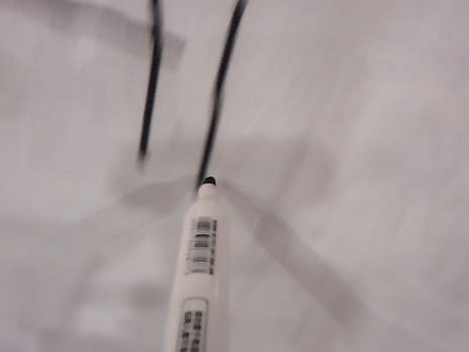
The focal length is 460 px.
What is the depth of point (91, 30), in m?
0.150
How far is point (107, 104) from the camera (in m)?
0.163
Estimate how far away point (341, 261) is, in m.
0.185
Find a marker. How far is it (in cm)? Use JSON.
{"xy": [195, 348], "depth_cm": 9.8}
